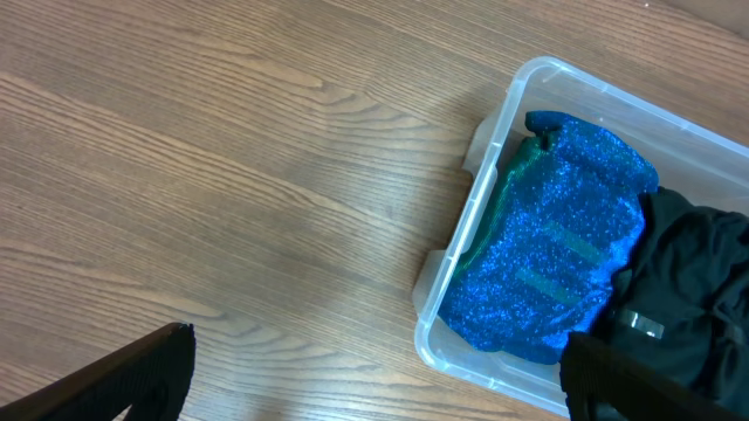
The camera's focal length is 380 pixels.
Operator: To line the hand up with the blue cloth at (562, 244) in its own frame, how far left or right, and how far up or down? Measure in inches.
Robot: right: 6.3 inches, down: 3.8 inches
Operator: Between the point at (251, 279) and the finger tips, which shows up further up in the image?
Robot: the point at (251, 279)
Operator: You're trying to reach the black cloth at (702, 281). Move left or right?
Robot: right
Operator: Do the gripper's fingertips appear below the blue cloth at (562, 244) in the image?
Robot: yes
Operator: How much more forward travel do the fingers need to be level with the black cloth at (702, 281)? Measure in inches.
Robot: 7.7 inches
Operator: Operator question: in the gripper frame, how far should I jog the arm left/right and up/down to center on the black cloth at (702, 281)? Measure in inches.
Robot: right: 11.1 inches, down: 4.9 inches
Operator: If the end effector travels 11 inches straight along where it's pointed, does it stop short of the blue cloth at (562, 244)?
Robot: no
